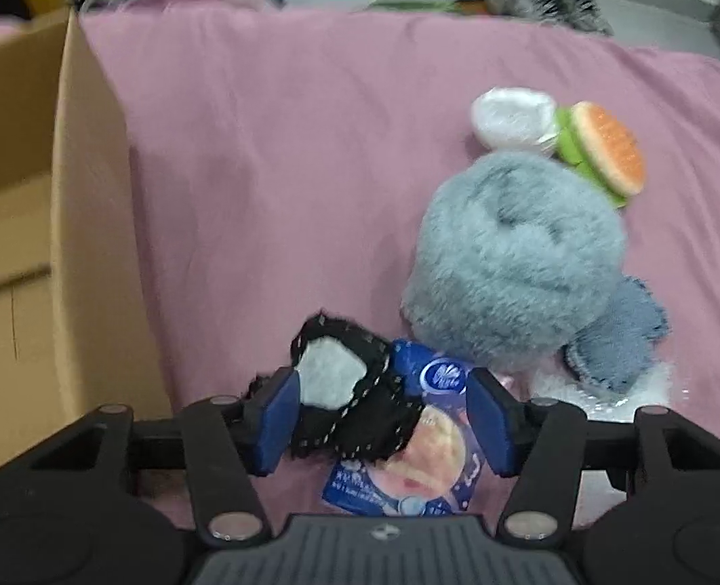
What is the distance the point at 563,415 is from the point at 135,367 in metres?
0.13

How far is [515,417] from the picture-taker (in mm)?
102

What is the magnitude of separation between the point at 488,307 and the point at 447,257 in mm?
23

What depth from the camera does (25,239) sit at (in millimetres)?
219

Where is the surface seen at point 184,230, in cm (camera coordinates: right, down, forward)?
(-8.5, -2.9, 23.1)

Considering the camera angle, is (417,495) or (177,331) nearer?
(417,495)

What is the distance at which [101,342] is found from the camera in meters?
0.13

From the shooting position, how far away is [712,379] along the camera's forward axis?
20.2cm

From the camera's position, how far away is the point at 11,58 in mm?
176

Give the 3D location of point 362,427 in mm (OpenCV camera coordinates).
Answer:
(1, 47, 171)

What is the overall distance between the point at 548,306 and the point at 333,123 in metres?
0.16

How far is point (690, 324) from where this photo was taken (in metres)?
0.22

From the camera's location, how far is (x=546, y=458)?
0.08 meters

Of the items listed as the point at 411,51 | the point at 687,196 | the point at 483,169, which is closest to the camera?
the point at 483,169

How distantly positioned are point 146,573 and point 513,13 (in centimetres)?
113.9

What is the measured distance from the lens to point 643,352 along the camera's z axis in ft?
0.66

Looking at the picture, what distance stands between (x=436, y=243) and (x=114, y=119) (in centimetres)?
16.7

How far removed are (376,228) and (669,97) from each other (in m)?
0.23

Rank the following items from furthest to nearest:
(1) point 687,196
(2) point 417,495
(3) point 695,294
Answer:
1. (1) point 687,196
2. (3) point 695,294
3. (2) point 417,495

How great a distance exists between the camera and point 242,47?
0.28 metres

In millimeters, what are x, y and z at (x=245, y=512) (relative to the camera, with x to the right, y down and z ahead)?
(-17, 32, 67)

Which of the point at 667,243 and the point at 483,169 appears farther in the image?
the point at 667,243

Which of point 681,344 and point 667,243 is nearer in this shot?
point 681,344
